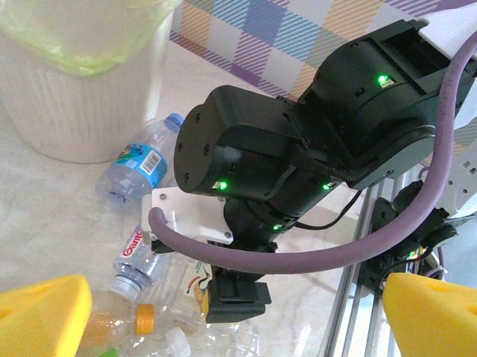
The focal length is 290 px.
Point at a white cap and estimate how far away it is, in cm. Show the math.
Pixel: (123, 285)
Edges: (113, 281), (137, 294)
Span in pixels = √((137 − 113)² + (294 − 281)²) = 27 px
Real span ≈ 3.0 cm
Depth = focal length × real span ÷ span in pixels = 290 × 3.0 ÷ 27 = 32.2 cm
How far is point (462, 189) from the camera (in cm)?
35.4
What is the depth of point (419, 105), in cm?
15.6
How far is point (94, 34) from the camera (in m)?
0.288
